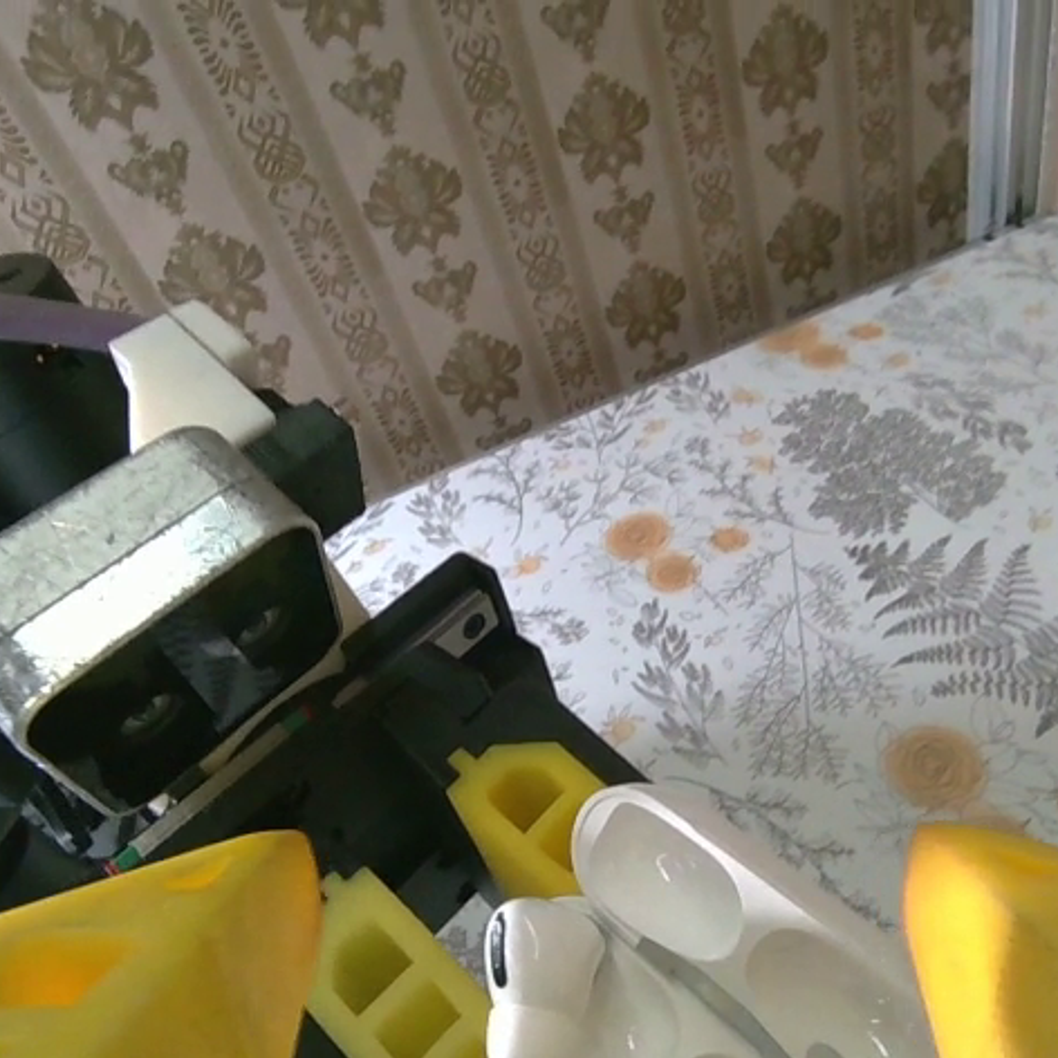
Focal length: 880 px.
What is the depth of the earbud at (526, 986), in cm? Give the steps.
True size ≈ 1.4 cm
Edge pixels: (489, 986), (592, 986)
Apparent size = 592 − 489 = 103 px
Distance from the camera = focal length × true size ÷ apparent size = 880 × 1.4 ÷ 103 = 12.0 cm
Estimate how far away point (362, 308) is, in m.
0.618
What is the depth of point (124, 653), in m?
0.099
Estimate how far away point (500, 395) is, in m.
0.693
